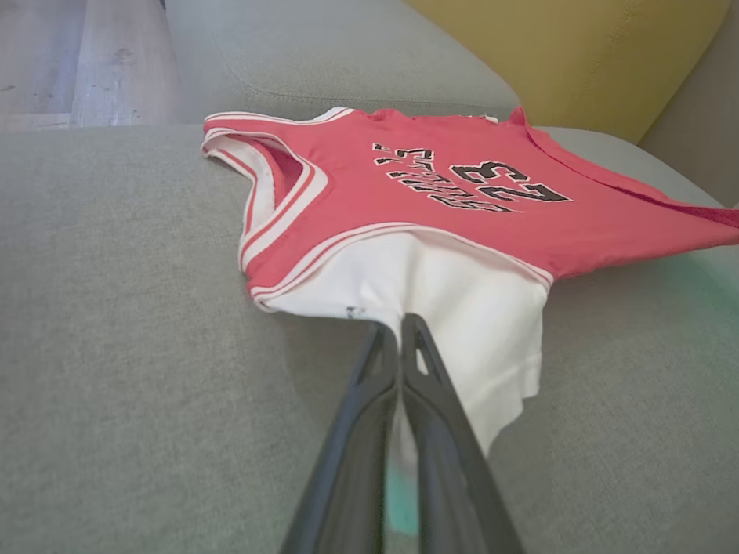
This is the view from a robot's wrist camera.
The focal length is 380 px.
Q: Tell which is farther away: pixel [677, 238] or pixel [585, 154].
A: pixel [585, 154]
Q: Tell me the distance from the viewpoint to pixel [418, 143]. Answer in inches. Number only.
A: 14
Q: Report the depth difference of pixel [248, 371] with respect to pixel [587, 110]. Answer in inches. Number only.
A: -20
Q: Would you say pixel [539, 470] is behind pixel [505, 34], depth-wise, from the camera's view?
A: No
